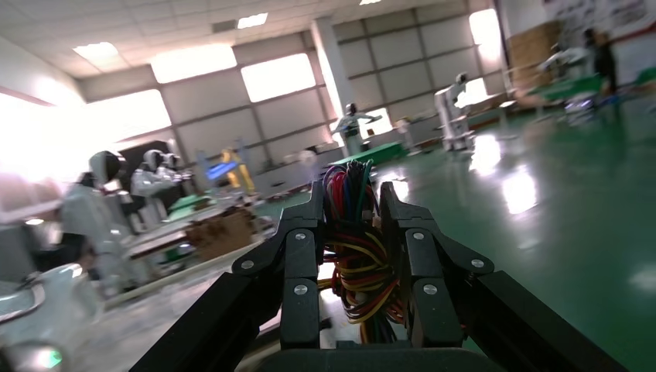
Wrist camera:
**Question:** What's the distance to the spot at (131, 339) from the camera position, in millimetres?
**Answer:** 1090 mm

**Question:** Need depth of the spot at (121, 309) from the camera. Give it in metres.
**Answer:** 1.315 m

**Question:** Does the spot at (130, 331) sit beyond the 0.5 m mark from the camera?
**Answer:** Yes

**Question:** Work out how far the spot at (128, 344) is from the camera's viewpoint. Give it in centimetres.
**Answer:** 107.0 cm

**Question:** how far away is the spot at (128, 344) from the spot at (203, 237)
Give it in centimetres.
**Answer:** 130.0 cm

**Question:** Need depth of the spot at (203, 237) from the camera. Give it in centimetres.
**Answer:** 233.9 cm

